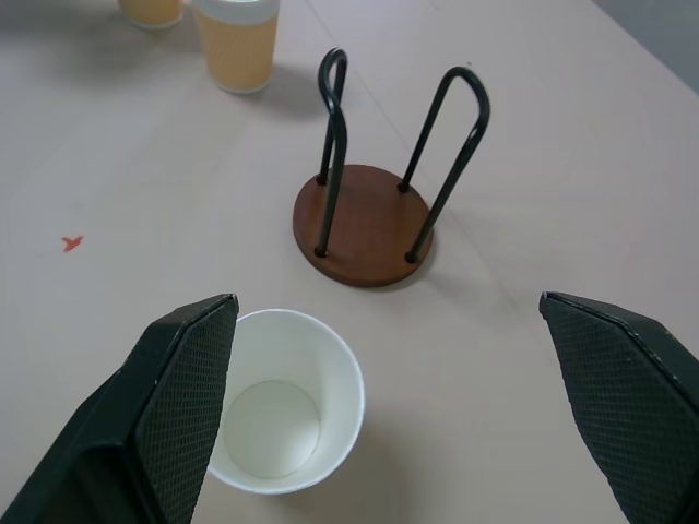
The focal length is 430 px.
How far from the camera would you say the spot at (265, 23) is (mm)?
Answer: About 322 mm from the camera.
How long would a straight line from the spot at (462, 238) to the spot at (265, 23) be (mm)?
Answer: 222 mm or so.
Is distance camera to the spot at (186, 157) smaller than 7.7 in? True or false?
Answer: false
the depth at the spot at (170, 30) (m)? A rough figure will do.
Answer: 0.40 m.
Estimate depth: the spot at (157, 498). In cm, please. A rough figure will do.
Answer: Around 6 cm.
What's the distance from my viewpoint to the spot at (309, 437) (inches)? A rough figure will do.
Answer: The spot at (309, 437) sits about 10 in away.
